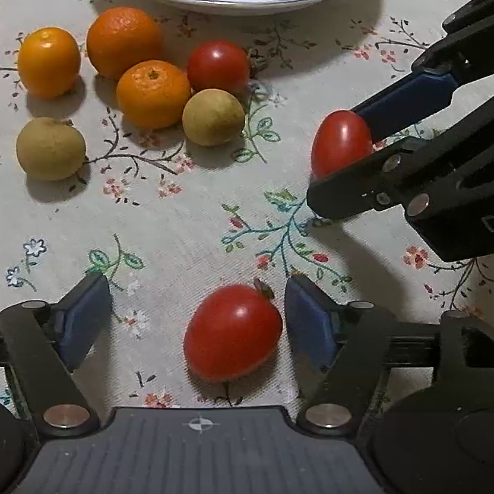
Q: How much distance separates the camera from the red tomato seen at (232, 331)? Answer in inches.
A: 5.3 inches.
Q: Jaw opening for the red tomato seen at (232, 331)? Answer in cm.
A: 3.4 centimeters.
